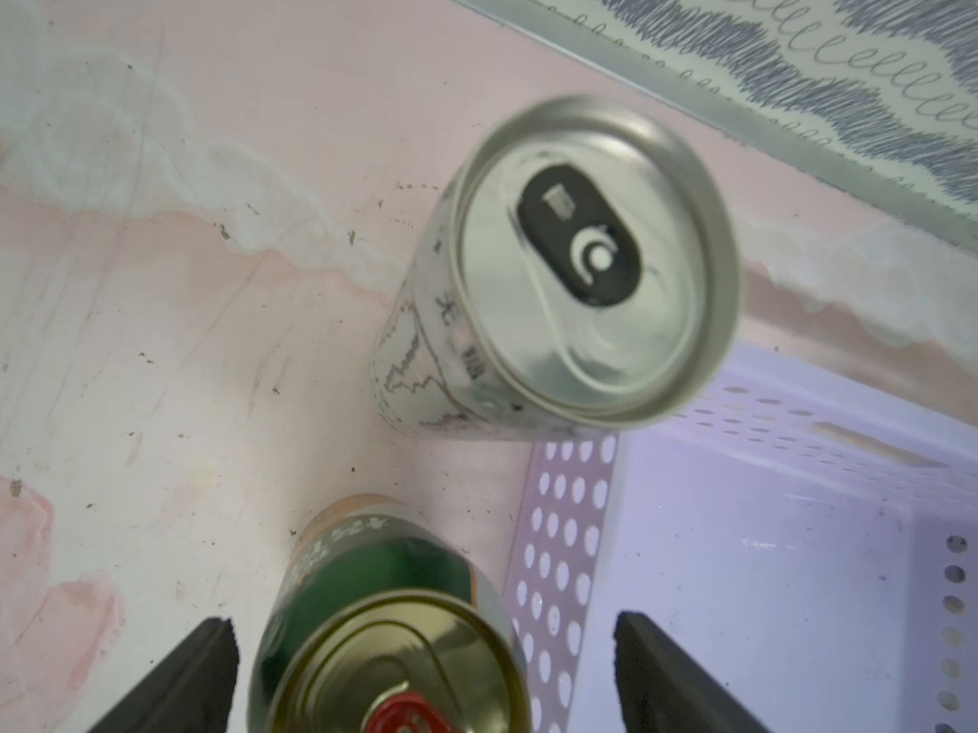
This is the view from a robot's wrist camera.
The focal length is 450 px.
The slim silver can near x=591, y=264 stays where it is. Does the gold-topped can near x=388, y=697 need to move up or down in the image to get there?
up
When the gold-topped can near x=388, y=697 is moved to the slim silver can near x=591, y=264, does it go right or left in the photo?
right
